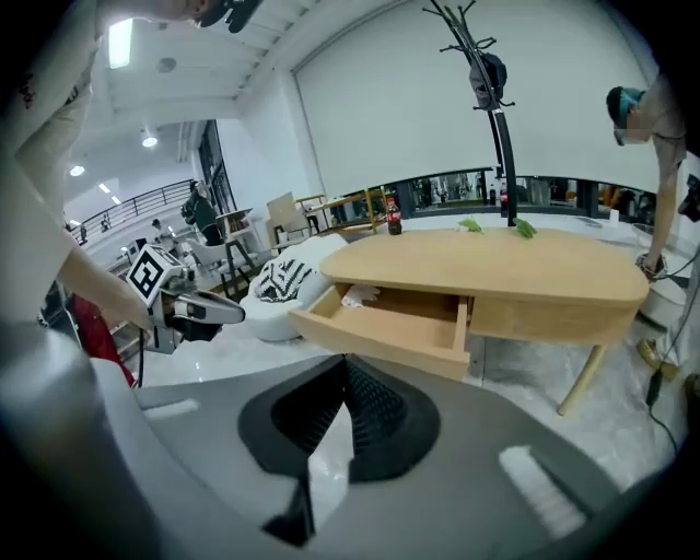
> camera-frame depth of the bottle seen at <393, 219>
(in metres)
0.7 metres.
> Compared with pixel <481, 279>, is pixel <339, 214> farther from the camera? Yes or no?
Yes.
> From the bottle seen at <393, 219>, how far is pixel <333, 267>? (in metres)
0.4 metres.
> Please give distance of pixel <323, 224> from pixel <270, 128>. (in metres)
1.5 metres.
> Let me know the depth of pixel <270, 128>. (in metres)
1.6 metres.
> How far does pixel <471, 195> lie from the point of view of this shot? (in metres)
1.7 metres.
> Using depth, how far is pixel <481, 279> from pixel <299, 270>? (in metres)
0.9 metres.
